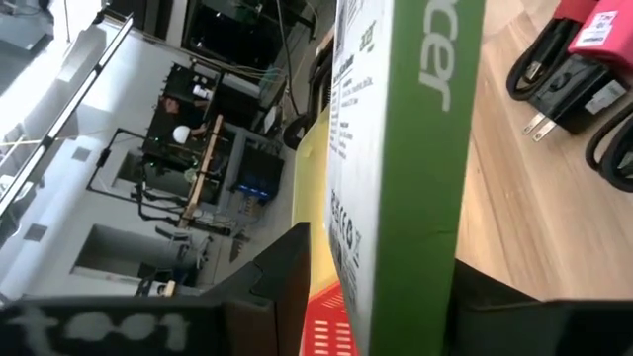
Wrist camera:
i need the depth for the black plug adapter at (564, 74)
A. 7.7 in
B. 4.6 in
A
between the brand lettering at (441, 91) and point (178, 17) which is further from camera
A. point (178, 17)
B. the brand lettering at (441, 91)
A
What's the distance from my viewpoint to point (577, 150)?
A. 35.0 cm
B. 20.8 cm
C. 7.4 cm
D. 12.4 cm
B
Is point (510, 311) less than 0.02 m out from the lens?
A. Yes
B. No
B
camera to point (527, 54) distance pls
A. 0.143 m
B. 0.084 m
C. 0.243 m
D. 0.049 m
C
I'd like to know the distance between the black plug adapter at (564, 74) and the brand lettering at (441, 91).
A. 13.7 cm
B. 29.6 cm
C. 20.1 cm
C
